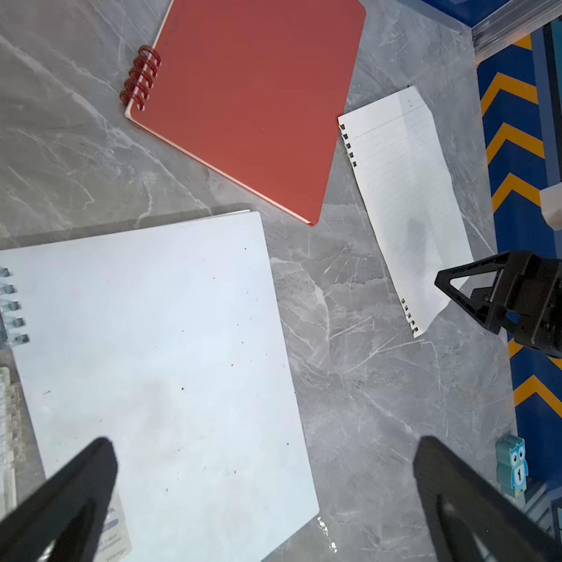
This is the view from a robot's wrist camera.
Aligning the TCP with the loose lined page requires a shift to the right.
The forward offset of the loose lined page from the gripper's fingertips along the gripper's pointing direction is 13 inches.
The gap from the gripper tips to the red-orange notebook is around 11 inches.
